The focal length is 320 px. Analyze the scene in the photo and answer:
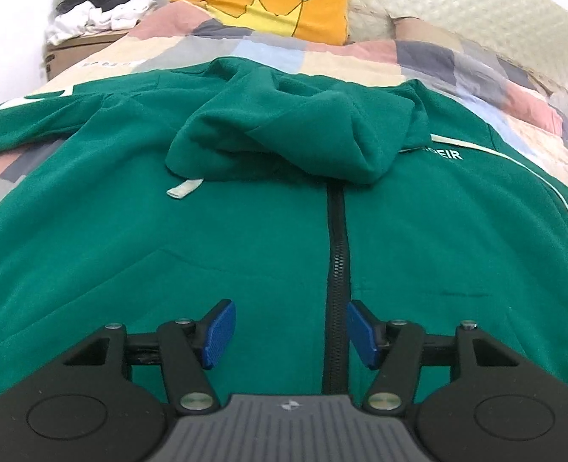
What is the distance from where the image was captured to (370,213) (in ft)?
0.833

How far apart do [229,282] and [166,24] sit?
2.748 ft

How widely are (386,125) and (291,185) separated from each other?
0.149m

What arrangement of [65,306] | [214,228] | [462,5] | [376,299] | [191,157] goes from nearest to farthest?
1. [65,306]
2. [376,299]
3. [214,228]
4. [191,157]
5. [462,5]

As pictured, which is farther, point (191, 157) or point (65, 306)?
point (191, 157)

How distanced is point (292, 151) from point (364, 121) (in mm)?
73

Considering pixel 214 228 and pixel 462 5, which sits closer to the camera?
pixel 214 228

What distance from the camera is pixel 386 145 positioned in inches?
11.86

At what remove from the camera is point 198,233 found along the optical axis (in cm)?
21.8

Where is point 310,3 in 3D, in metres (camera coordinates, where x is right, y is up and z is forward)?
(0.075, 0.681, 0.781)

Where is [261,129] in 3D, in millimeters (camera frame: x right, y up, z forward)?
(-18, 78, 239)

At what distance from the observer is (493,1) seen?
0.730 metres

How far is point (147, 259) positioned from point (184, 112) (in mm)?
202

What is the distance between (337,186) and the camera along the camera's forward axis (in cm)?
27.5

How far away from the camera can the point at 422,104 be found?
430mm

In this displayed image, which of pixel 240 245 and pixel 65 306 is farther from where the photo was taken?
pixel 240 245

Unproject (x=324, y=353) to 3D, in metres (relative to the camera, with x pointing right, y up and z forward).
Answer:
(0.022, -0.067, 0.165)

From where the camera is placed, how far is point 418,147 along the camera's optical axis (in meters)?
0.358

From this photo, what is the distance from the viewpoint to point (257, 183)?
0.880 ft

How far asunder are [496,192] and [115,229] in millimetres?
347

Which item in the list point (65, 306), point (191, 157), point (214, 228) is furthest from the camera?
point (191, 157)

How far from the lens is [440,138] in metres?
0.385

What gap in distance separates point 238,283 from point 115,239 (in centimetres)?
9.0
